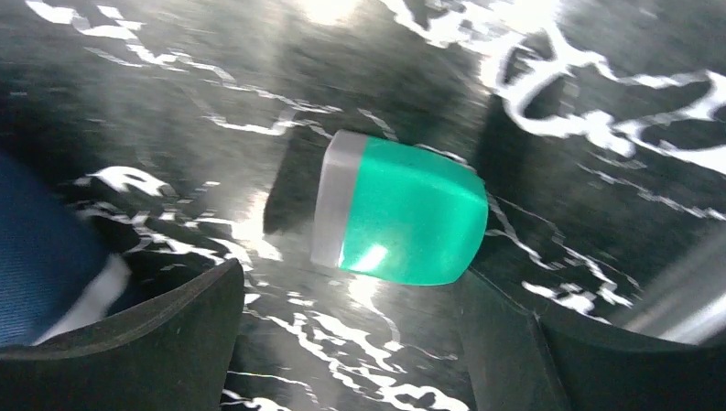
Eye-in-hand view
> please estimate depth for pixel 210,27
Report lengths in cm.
11.9
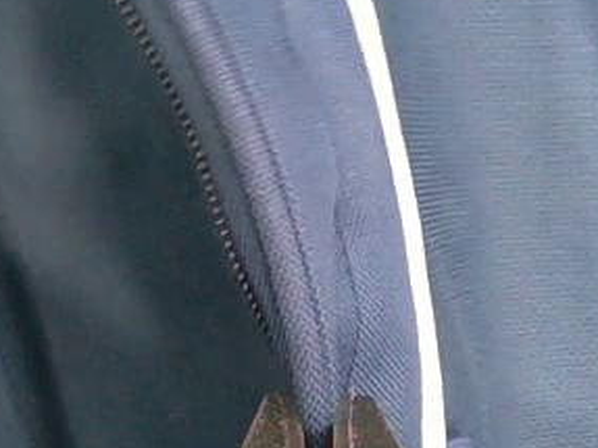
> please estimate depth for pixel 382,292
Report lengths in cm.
14.3
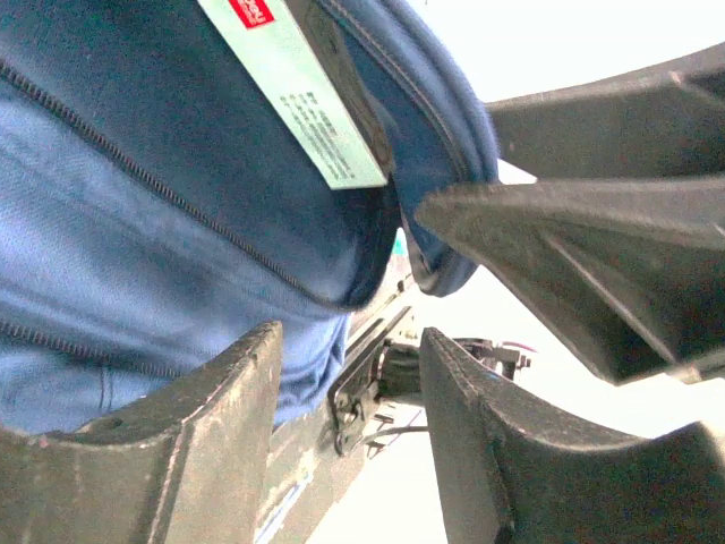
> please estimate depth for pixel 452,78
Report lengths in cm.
12.9
